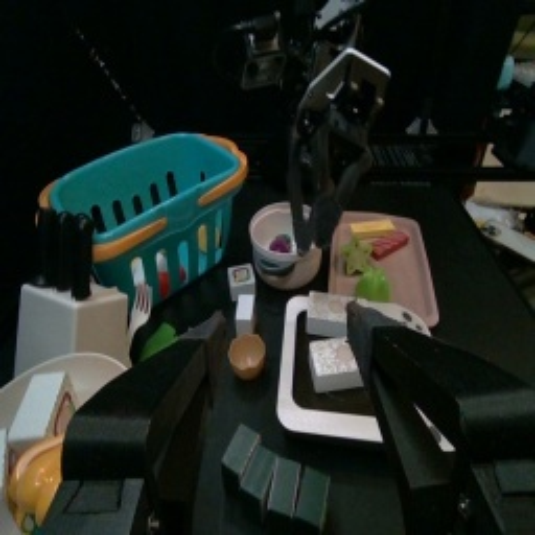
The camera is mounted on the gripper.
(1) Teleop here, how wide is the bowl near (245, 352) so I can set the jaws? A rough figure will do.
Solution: Roughly 4 centimeters.
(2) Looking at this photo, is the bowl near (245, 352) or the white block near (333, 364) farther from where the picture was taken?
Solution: The bowl.
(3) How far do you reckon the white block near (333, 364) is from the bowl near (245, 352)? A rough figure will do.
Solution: Roughly 10 centimeters.
